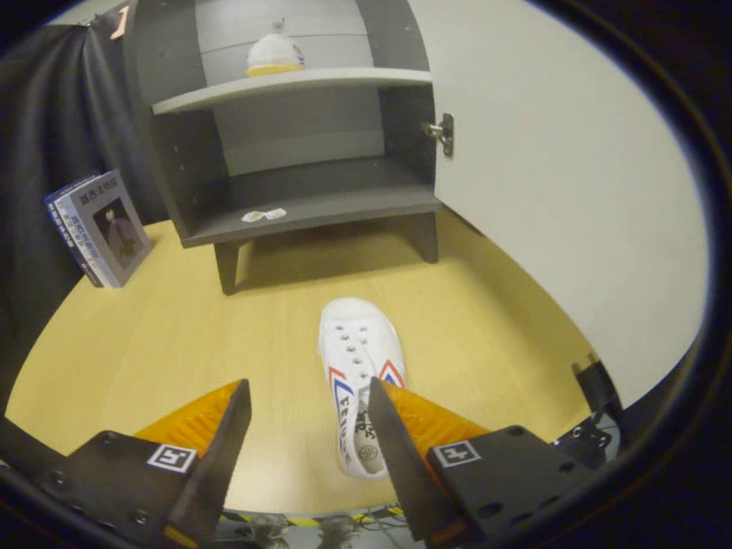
More than 0.3 meters between the camera and the surface at (387,123)? Answer yes or no. Answer: Yes.
How much distance separates the camera from the surface at (133,378), in m? Digits only. Answer: 0.249
So how far away from us is the surface at (154,399) in this picture, in m? Digits only. Answer: 0.233
What is the depth value of the surface at (386,88), in m? Digits only. Answer: 0.434
Roughly how much farther back than the surface at (212,400) is the surface at (104,317), in m? Digits only. Answer: 0.220
Can you tell how far the surface at (523,156) is from the camera, in m? Digits only. Answer: 0.190
